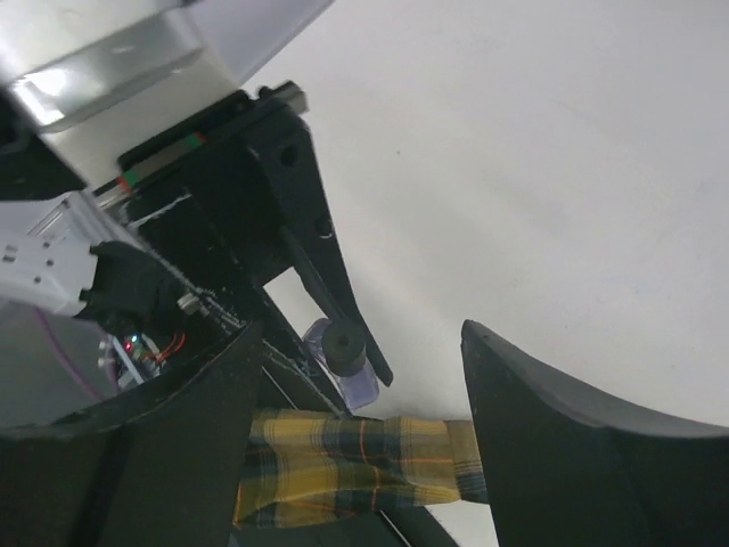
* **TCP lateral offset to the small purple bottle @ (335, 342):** 0.4 inches to the left
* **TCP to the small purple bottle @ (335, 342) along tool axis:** 0.4 inches
